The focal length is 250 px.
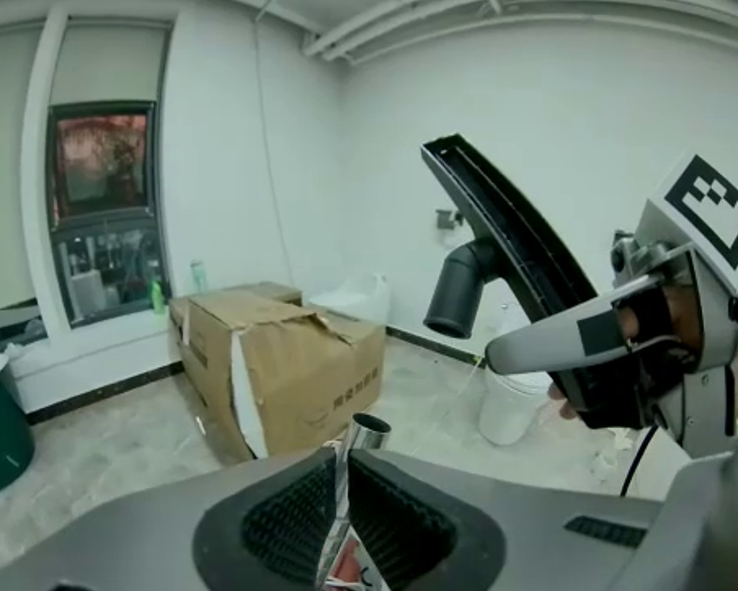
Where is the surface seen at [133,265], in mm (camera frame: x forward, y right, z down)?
(1236, -1564, -253)

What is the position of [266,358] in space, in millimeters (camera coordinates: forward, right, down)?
(683, -307, 187)

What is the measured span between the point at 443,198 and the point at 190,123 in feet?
5.734

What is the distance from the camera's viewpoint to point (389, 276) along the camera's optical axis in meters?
2.058

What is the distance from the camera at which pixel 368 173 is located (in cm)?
200.5

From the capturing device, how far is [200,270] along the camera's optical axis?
120.9 centimetres

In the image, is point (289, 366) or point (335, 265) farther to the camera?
point (335, 265)

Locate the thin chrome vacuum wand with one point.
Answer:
(343,502)

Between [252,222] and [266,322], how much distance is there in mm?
1241

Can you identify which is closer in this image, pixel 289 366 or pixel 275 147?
pixel 289 366

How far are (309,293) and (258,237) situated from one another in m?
0.650

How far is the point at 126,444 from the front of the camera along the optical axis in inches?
28.54

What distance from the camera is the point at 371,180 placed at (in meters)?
1.996

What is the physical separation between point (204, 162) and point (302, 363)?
1467 mm

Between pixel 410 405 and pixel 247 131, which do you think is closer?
pixel 410 405

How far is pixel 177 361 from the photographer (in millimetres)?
1354

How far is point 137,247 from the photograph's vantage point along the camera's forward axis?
4.091 feet

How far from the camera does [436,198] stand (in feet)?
5.677

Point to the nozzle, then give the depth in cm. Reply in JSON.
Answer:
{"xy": [511, 240], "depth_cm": 17.7}

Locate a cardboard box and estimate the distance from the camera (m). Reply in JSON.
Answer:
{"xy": [284, 364], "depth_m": 0.731}
